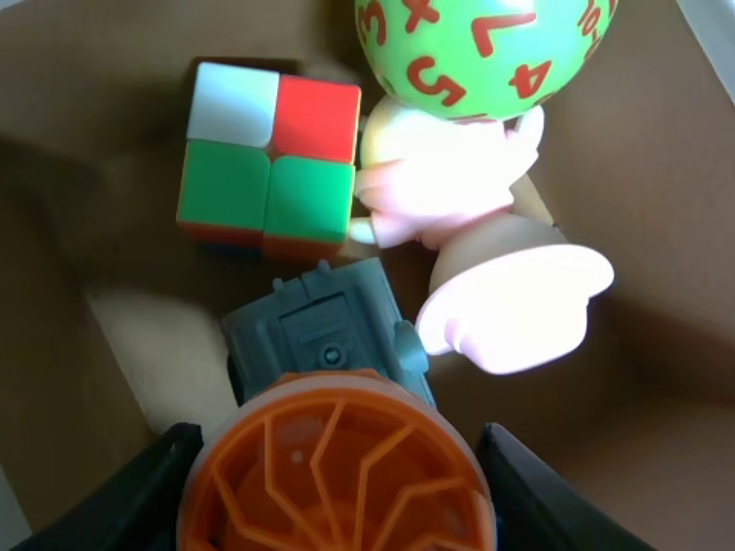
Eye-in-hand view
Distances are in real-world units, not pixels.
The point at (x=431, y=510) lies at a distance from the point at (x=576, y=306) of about 10.2 cm.
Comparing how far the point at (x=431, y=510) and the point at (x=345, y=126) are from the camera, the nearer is the point at (x=431, y=510).
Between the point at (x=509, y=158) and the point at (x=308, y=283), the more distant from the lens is the point at (x=509, y=158).
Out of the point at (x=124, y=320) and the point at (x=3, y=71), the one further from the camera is the point at (x=124, y=320).
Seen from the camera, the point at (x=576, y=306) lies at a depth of 15.8 cm.
